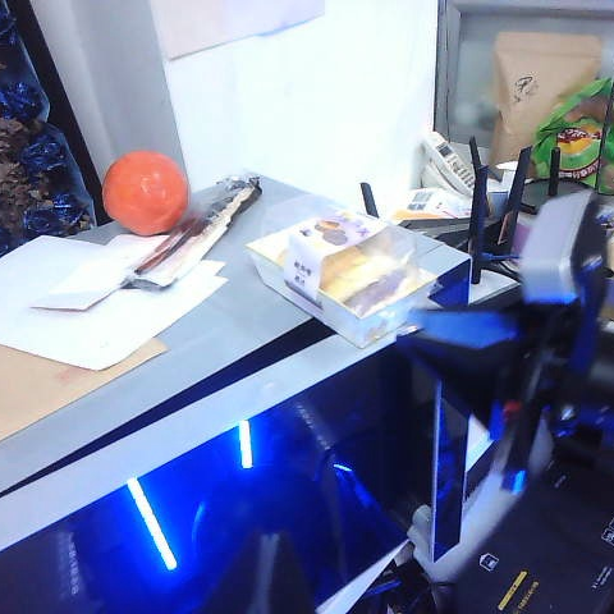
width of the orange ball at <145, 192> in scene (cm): 7.5
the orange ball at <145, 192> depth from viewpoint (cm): 52.3
